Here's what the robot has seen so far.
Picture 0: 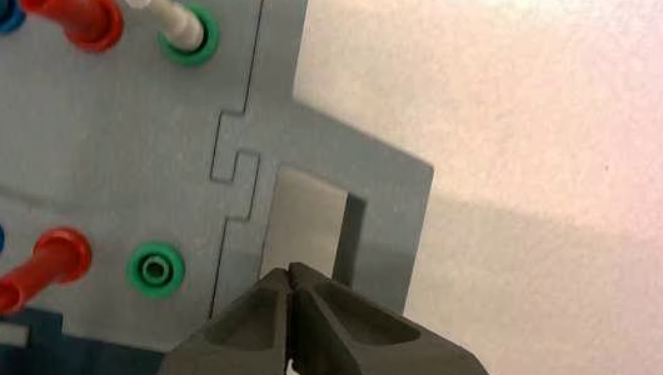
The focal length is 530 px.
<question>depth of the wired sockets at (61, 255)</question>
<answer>About 113 millimeters.</answer>
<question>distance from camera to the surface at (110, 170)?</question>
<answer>Depth: 121 millimeters.</answer>
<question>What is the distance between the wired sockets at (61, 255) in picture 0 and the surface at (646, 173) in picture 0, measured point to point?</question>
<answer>Just about 220 millimeters.</answer>
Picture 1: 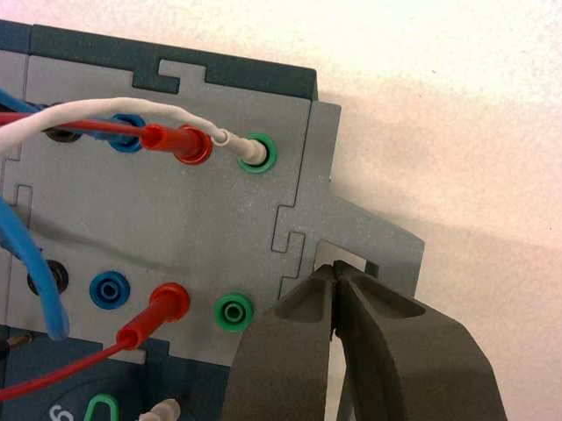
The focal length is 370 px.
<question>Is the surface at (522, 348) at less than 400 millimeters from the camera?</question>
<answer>Yes.</answer>
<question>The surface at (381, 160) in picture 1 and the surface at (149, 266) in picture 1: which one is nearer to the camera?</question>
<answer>Pretty sure it's the surface at (149, 266) in picture 1.</answer>
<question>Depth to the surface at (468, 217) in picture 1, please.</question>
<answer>Somewhere near 205 millimeters.</answer>
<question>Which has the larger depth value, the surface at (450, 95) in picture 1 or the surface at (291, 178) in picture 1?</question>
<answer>The farther one is the surface at (450, 95) in picture 1.</answer>
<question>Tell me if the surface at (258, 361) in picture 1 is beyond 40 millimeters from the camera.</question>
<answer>Yes.</answer>
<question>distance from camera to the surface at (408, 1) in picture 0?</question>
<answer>210 millimeters.</answer>
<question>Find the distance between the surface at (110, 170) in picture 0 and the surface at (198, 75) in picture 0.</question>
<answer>31 millimeters or so.</answer>
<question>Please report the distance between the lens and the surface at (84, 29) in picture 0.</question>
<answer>Roughly 107 millimeters from the viewpoint.</answer>
